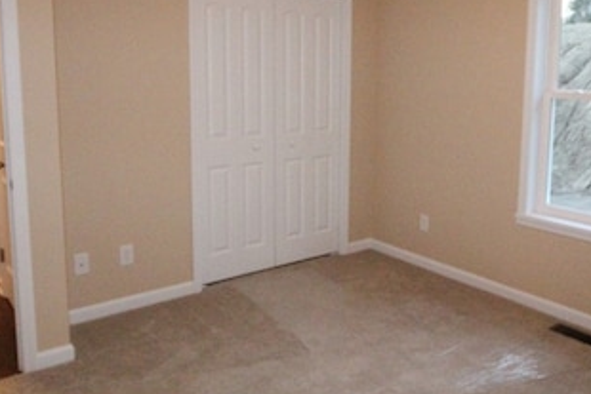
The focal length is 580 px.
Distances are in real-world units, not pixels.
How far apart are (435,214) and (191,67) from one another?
199 cm

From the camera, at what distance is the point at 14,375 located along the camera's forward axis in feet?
9.82

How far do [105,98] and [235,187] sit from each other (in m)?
1.06

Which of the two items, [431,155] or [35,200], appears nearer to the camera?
[35,200]

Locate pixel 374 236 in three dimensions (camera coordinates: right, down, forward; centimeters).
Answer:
(67, 32, 483)

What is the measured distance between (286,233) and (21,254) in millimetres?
1941

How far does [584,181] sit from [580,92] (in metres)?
0.54

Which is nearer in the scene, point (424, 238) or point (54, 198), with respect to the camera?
point (54, 198)

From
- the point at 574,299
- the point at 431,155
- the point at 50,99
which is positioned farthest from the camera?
the point at 431,155

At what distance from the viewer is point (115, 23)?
337cm

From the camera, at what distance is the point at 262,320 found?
11.5 ft

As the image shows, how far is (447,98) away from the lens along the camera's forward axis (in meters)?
3.96

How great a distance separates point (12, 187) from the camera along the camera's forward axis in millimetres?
2827

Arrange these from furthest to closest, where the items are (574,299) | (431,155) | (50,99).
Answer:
(431,155)
(574,299)
(50,99)

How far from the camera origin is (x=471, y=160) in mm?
3850

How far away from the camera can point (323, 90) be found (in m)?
4.34

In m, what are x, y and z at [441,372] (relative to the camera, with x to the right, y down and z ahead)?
(0.73, 0.85, 2.87)

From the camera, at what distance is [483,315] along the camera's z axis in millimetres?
3493

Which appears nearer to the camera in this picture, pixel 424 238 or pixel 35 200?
pixel 35 200

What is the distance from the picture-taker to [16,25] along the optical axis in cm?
267

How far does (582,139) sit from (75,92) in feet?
9.66

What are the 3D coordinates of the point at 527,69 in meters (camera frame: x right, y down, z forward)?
(1.42, -0.79, 3.38)

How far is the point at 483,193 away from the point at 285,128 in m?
1.48
